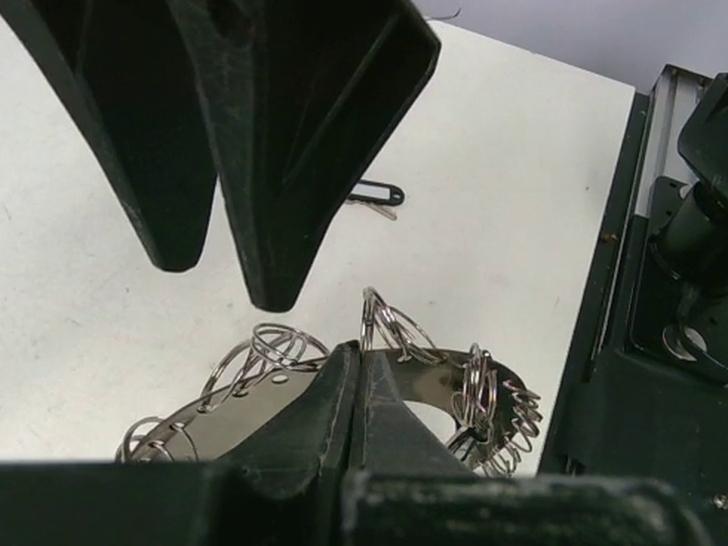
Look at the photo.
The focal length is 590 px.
Point (543, 68) sits 601 millimeters from the camera.
The photo places point (590, 163) at a depth of 506 millimeters.
Point (699, 362) has a depth from the camera of 364 millimeters.
The depth of point (454, 18) is 681 millimeters.
The camera depth at point (108, 153) is 142 millimeters.
Point (46, 114) sits 466 millimeters from the camera.
The photo places point (126, 325) at a depth of 349 millimeters.
The 3D distance between point (699, 362) and point (590, 163) comes to 209 millimeters.
